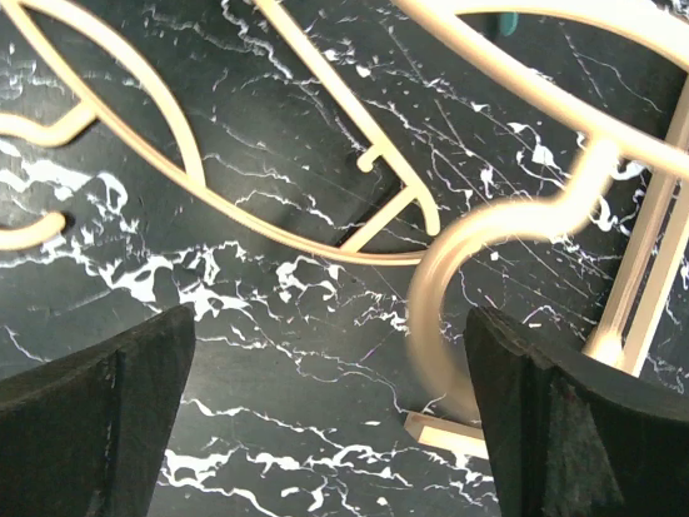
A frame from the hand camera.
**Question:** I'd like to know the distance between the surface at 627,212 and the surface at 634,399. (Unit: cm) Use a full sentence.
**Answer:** From the surface at 627,212 to the surface at 634,399 it is 35.5 cm.

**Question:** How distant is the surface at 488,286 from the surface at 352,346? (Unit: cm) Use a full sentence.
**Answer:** The distance from the surface at 352,346 to the surface at 488,286 is 10.7 cm.

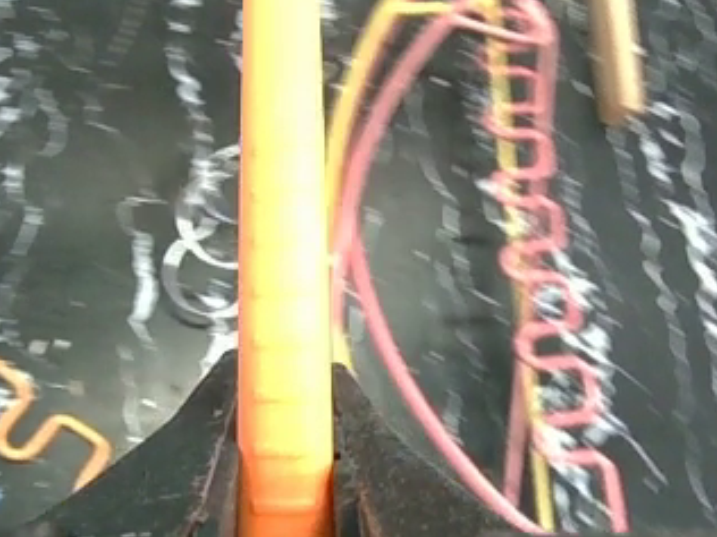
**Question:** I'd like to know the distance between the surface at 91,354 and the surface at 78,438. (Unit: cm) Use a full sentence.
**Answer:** From the surface at 91,354 to the surface at 78,438 it is 4.3 cm.

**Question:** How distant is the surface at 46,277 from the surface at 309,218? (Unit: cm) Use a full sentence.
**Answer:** The distance from the surface at 309,218 to the surface at 46,277 is 37.0 cm.

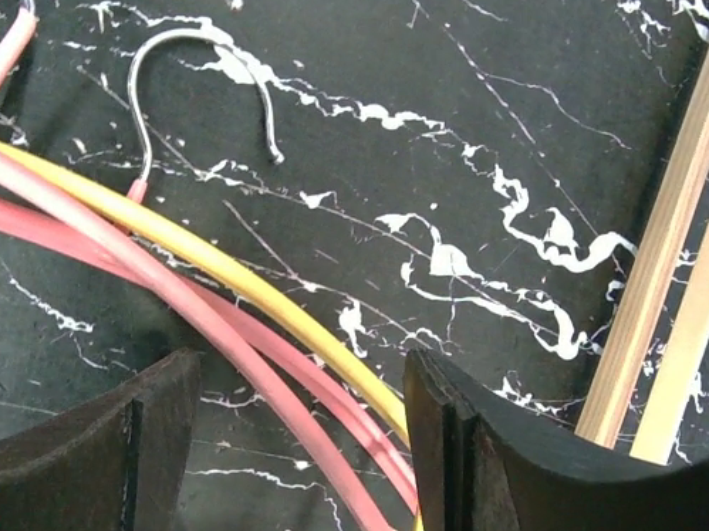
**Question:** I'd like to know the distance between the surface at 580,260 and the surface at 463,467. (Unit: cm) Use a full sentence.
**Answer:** From the surface at 580,260 to the surface at 463,467 it is 19.4 cm.

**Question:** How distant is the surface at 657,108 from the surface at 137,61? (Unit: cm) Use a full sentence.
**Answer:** The distance from the surface at 137,61 to the surface at 657,108 is 23.9 cm.

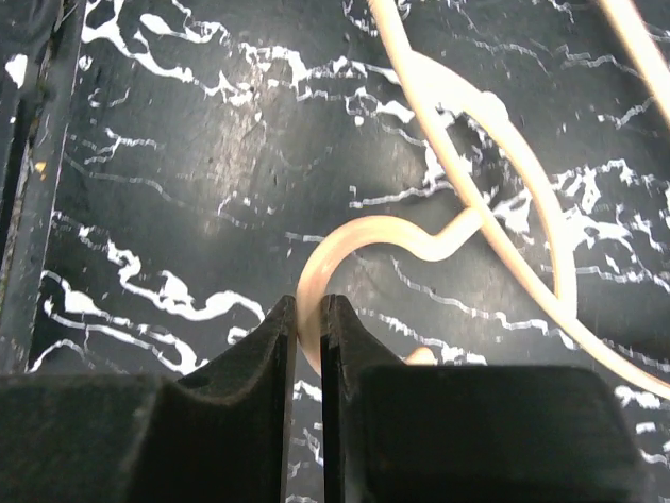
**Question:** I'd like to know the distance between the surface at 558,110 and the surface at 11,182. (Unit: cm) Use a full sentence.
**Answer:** From the surface at 558,110 to the surface at 11,182 it is 29.8 cm.

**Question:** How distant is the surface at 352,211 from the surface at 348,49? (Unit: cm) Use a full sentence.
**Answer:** The distance from the surface at 348,49 to the surface at 352,211 is 8.0 cm.

